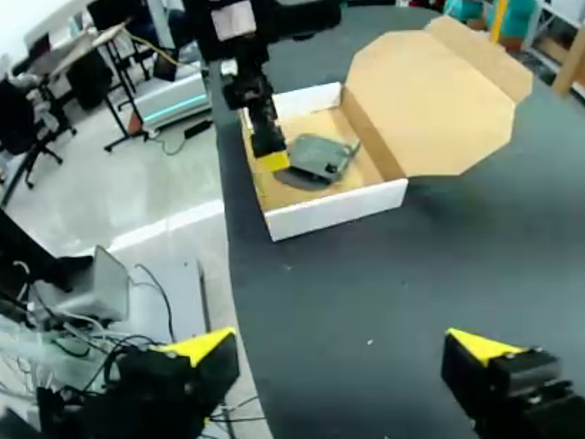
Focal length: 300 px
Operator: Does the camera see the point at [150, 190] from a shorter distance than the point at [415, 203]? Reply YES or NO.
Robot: NO
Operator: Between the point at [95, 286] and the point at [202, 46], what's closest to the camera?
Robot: The point at [202, 46]
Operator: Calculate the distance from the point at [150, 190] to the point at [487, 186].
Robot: ~155.4 cm
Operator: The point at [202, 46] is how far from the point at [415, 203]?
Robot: ~26.0 cm
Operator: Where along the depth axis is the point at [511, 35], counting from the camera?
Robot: ~177.1 cm
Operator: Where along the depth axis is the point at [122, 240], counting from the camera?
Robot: ~132.2 cm
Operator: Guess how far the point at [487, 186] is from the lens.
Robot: ~30.8 cm
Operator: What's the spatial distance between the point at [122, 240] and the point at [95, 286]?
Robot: ~54.3 cm
